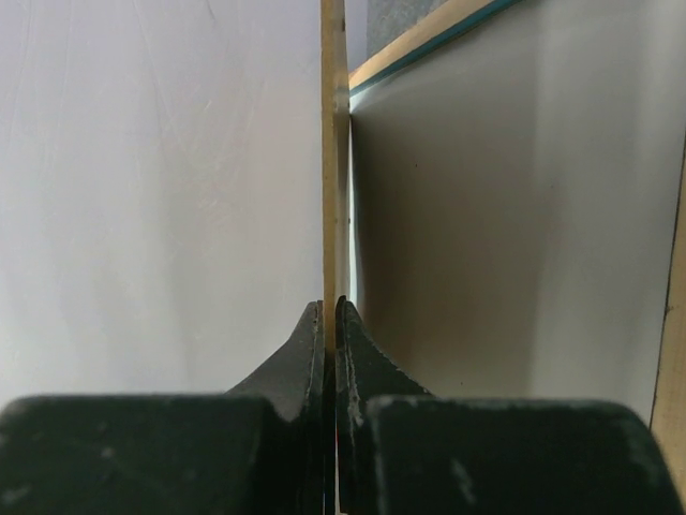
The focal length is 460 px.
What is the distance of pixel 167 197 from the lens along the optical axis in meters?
0.513

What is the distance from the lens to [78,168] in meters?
0.482

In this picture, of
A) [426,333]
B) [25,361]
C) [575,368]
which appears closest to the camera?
[575,368]

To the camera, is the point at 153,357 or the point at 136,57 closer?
the point at 136,57

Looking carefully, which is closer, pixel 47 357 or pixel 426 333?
pixel 426 333

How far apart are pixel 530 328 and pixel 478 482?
20.7cm

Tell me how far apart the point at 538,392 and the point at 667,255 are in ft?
0.316

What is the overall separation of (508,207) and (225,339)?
1.444 ft

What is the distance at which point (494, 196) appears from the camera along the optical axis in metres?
0.243

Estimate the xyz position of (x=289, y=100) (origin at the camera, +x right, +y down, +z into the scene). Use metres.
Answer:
(-0.058, -0.173, 0.509)

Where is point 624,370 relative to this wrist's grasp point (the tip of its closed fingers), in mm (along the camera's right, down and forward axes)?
(106, 24, 18)

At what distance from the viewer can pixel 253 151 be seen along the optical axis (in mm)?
517

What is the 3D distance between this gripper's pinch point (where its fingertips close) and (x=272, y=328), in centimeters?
45.8

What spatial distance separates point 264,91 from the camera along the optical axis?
1.638 ft

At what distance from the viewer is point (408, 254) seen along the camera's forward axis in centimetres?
36.4

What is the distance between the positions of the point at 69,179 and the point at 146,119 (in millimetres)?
104

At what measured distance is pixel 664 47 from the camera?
143mm

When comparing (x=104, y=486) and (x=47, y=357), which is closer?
(x=104, y=486)

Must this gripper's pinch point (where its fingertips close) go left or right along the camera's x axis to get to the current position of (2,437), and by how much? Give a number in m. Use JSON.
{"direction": "left", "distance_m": 0.020}

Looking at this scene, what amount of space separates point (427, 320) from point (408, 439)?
0.314 m

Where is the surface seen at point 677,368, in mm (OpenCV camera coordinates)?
(103, 34, 143)

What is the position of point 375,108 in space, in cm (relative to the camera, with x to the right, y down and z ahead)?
(2.9, -13.1, 40.9)

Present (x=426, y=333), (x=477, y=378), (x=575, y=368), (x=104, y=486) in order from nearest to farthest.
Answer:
(x=104, y=486) < (x=575, y=368) < (x=477, y=378) < (x=426, y=333)

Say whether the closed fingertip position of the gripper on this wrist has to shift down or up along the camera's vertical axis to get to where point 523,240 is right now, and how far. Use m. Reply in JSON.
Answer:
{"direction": "up", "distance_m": 0.025}

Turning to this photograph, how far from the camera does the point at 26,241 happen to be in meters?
0.493

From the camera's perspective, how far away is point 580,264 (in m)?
0.186
